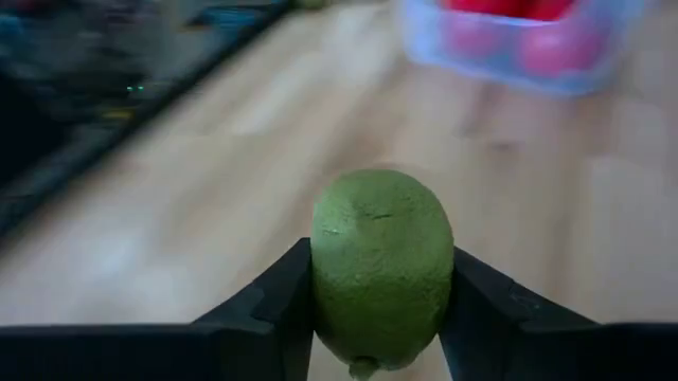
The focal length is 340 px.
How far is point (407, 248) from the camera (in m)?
0.082
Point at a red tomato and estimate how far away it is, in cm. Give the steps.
Pixel: (564, 47)
Edge pixels: (560, 22), (567, 69)
Apparent size = sqrt((567 - 560)^2 + (69 - 22)^2) = 48 px
Physical size ≈ 3.6 cm
Distance = focal length * physical size / apparent size = 340 * 3.6 / 48 = 25.5 cm
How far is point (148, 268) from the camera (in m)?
0.242
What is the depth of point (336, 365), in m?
0.174
